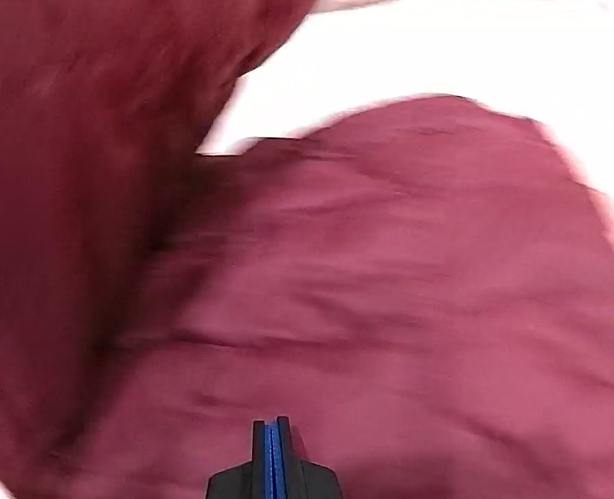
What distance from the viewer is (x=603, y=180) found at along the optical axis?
22.7 cm

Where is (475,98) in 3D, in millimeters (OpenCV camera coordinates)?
(152, -141, 349)

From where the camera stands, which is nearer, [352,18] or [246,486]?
[246,486]

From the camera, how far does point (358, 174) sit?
214 millimetres

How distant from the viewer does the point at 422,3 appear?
1.920 ft

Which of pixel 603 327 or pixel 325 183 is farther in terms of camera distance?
pixel 325 183

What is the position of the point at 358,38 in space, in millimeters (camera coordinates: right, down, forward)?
(74, -284, 521)

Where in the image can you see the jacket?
[394, 308]

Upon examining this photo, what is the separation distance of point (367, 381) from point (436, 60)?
1.344 ft

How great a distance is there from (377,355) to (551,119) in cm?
27.2

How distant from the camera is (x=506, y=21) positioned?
1.588 feet

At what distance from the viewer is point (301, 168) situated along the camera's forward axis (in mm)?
219

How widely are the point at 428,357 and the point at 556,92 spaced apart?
1.068ft

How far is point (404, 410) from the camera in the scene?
126mm

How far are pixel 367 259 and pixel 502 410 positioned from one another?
0.081 metres

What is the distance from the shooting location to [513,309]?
147 millimetres

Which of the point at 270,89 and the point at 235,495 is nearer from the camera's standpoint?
the point at 235,495

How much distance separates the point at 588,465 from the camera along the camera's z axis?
3.83 inches
